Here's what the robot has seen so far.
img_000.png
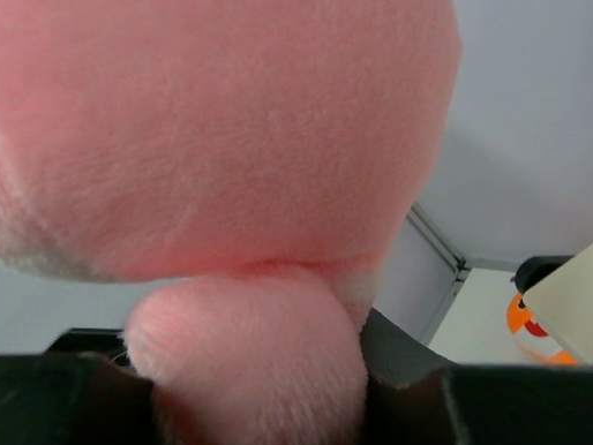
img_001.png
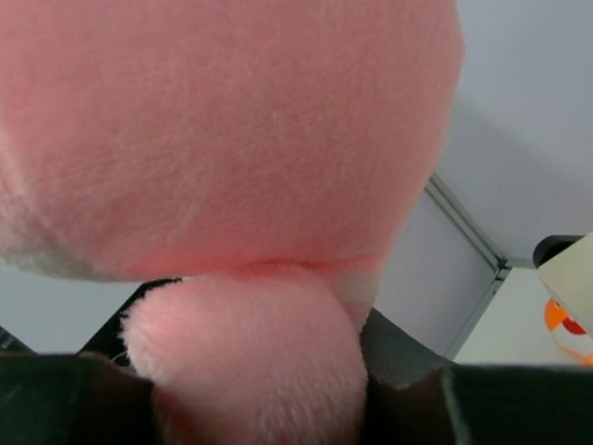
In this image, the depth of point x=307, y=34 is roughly 6.5 centimeters.
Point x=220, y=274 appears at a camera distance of 6.9 centimeters.
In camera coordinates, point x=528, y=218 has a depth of 79.1 centimeters.
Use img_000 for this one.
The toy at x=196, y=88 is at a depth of 6.3 centimeters.
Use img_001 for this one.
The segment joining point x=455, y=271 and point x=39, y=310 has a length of 75.8 centimeters.
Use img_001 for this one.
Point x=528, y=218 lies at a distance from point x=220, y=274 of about 83.7 centimeters.
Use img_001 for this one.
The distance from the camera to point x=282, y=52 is 6.4 centimeters.
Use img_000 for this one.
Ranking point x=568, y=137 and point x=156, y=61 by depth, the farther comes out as point x=568, y=137.
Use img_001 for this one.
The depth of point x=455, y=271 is 93.9 centimeters.
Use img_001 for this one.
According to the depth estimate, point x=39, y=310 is 66.6 centimeters from the camera.
